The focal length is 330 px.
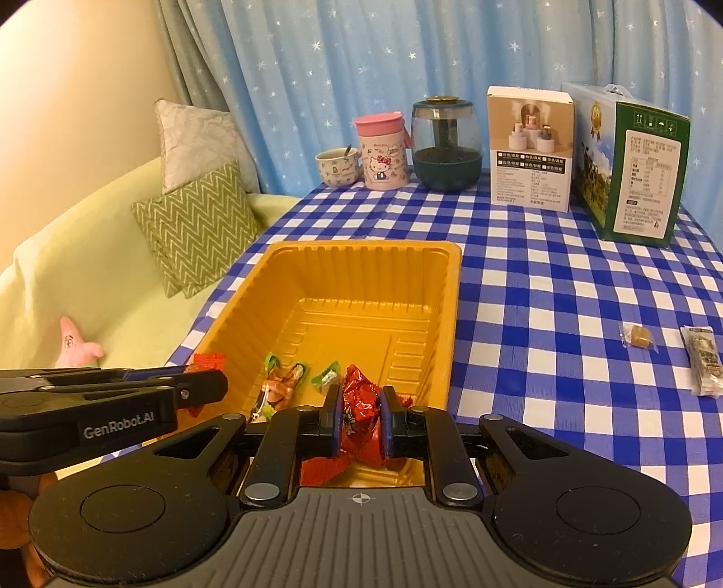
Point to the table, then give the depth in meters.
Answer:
[565,290], 0.330 meters

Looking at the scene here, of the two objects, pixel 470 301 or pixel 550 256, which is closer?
pixel 470 301

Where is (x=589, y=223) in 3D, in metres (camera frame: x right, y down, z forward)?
(0.353, -0.139, 0.422)

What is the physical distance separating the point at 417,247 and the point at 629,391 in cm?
25.2

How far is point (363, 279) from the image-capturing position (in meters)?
0.36

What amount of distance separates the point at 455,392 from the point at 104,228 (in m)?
1.24

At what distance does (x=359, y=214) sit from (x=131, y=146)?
1218mm

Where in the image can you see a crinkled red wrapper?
(359, 407)

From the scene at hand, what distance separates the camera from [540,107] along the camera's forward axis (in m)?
0.37

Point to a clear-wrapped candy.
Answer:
(638,337)

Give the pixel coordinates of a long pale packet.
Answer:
(703, 362)

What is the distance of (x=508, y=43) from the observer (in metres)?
0.54

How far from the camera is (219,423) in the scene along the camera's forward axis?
8.4 cm

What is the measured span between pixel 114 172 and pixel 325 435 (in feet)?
4.91

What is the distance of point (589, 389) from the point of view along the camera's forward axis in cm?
24.3

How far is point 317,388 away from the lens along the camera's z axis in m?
0.30

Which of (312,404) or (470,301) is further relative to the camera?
(470,301)

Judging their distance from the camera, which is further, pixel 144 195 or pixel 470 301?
pixel 144 195

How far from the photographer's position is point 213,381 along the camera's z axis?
0.19 meters

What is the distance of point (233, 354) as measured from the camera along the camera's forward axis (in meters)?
0.30

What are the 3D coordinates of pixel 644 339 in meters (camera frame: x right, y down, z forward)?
(0.282, 0.026, 0.249)
